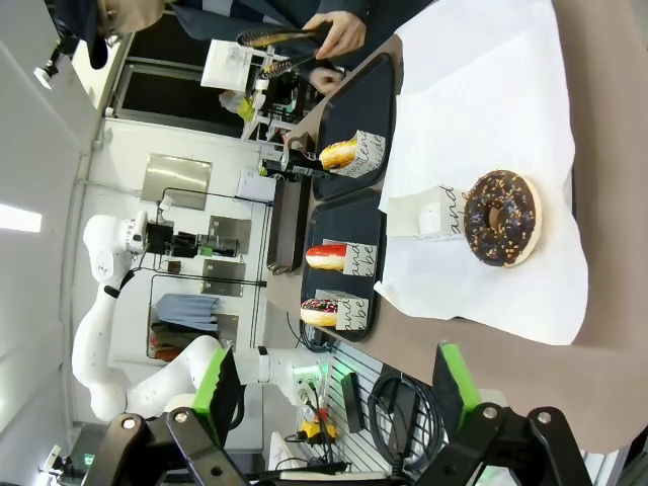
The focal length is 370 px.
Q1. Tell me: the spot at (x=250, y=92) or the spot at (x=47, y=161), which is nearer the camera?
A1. Pretty sure it's the spot at (x=250, y=92).

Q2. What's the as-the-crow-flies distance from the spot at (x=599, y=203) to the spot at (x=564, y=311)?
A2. I'd say 9 cm.

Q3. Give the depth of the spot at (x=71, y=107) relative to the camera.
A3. That's 290 cm.

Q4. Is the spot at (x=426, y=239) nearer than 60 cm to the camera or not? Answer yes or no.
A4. yes

